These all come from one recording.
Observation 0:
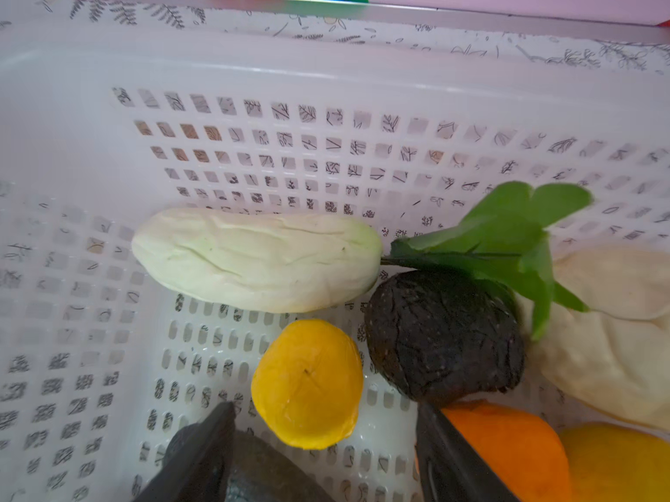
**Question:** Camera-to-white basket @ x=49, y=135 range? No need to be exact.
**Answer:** 111 millimeters

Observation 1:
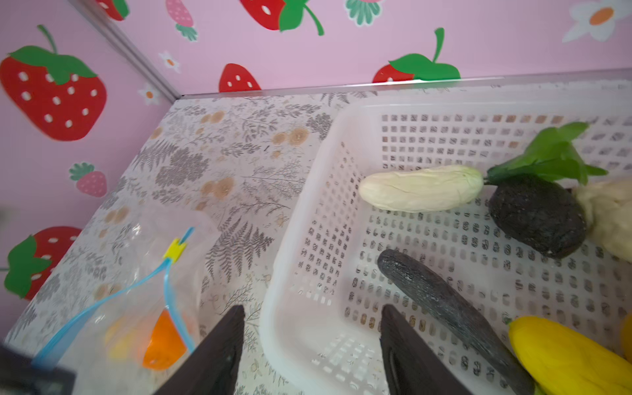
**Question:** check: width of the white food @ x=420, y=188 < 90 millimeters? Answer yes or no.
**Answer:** Yes

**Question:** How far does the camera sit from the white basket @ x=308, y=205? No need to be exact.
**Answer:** 222 millimeters

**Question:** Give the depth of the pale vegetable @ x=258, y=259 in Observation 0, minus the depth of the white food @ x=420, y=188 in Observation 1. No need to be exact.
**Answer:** -109 millimeters

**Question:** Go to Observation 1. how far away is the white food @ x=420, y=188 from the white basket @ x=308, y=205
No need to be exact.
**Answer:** 131 millimeters

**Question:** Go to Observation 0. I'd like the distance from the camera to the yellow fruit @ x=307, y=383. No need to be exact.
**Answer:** 126 millimeters

